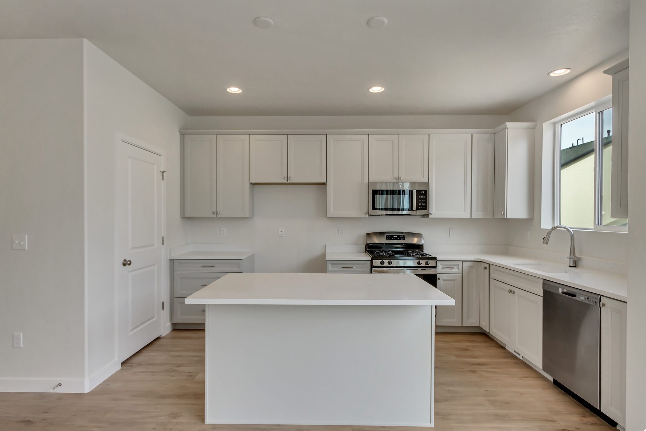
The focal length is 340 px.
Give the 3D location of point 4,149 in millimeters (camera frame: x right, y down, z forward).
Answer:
(-2298, -473, 2432)

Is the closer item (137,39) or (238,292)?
(238,292)

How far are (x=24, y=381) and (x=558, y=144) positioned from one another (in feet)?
16.8

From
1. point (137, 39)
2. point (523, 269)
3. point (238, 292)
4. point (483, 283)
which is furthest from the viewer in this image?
point (483, 283)

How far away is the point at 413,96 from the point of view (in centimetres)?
358

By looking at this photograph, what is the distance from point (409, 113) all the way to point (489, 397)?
3141 millimetres

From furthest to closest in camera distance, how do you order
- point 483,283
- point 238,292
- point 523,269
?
point 483,283, point 523,269, point 238,292

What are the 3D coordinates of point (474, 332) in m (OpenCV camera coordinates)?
(1.72, 1.33, 3.85)

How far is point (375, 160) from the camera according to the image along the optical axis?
4.07 meters

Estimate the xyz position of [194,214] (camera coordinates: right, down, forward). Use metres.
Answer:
(-1.58, -0.01, 4.14)

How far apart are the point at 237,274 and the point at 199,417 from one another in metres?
0.95

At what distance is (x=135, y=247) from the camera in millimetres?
3100

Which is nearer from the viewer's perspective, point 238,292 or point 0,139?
point 238,292

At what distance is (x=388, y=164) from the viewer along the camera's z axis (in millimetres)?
4066

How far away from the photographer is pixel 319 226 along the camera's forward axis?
14.5 feet

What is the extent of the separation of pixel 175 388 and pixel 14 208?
175 cm

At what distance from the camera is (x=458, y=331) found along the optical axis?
3.87 m

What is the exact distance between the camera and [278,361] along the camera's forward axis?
81.5 inches

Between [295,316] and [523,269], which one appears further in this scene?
[523,269]

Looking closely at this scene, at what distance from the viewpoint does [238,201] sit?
414 centimetres

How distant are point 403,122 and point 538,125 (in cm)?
147

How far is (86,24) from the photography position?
224 cm

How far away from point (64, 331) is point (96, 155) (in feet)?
4.29
